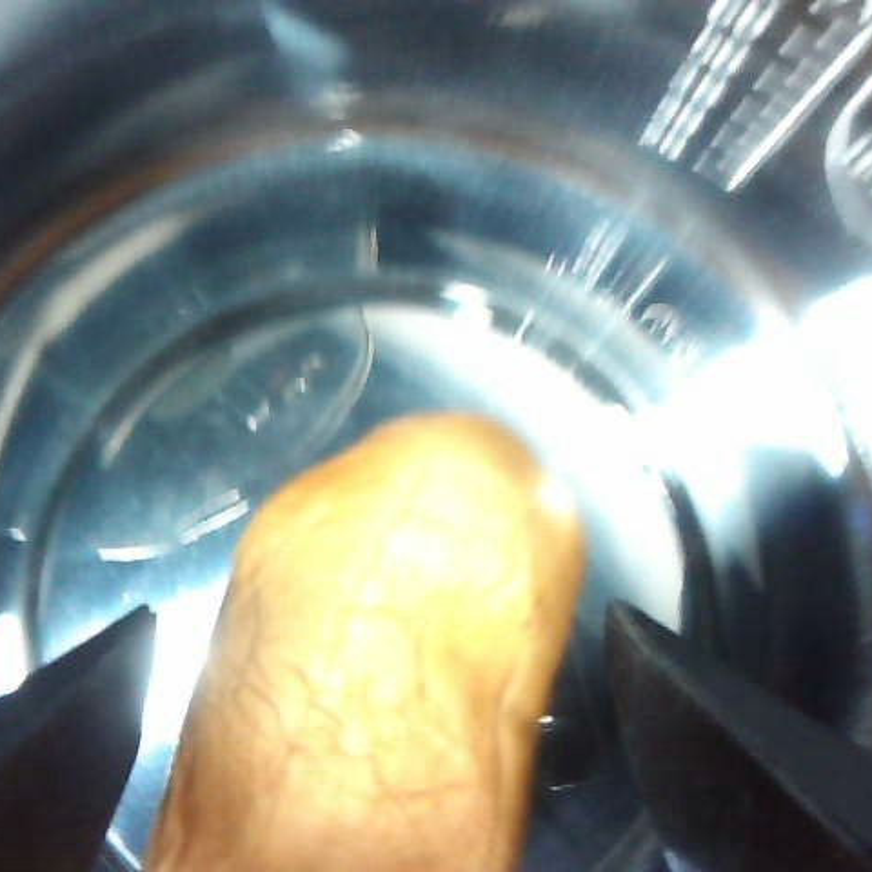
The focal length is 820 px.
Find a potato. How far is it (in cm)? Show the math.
Position in the image: (373, 694)
Endpoints: (218, 621), (546, 694)
Size in pixels = √((546 − 218)² + (694 − 621)²) = 336 px
Real size ≈ 4.1 cm
Distance from the camera = focal length × real size / size in pixels = 820 × 4.1 / 336 = 10.0 cm
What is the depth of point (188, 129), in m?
0.148
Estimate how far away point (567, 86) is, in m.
0.131
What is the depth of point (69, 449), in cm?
17.0
